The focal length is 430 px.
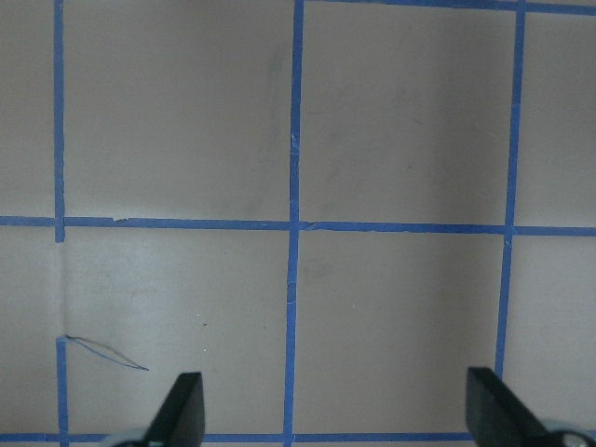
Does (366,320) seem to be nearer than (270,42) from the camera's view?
No

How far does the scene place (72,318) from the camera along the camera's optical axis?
0.464 m

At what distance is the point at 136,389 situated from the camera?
475 millimetres

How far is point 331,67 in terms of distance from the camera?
0.456 m

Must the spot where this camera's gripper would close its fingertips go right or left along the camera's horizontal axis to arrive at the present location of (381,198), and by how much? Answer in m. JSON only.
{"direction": "right", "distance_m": 0.077}

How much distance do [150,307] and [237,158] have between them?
0.186 metres

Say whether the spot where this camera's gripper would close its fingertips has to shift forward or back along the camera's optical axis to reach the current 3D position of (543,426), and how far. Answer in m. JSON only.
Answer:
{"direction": "back", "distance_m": 0.050}

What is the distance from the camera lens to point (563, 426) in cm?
50.7

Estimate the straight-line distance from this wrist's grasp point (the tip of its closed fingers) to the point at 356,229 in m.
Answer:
0.321

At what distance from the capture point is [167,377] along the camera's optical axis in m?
0.476

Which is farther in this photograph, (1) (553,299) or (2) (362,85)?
(1) (553,299)

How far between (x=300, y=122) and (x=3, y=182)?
0.316 meters

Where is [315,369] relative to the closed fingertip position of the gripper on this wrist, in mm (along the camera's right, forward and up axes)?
(5, 324, -105)

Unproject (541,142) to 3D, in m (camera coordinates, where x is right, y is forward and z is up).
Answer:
(0.265, 0.475, 0.090)

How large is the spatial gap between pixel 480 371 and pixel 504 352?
0.409m

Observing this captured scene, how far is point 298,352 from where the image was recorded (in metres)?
0.481

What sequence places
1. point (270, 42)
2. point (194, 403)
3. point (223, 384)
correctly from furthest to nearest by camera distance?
point (223, 384)
point (270, 42)
point (194, 403)

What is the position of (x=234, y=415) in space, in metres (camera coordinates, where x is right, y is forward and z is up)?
(-0.073, 0.484, -0.215)

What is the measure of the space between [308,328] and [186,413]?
0.362m

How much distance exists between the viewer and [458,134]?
18.49 inches

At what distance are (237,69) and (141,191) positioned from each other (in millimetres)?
163

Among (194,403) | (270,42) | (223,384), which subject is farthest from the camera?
(223,384)

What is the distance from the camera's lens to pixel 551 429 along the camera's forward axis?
0.506m

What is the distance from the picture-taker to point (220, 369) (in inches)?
18.83

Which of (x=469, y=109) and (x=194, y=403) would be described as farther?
(x=469, y=109)

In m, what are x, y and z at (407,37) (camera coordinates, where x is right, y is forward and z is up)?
(0.113, 0.457, 0.196)

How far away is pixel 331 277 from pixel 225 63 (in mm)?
252
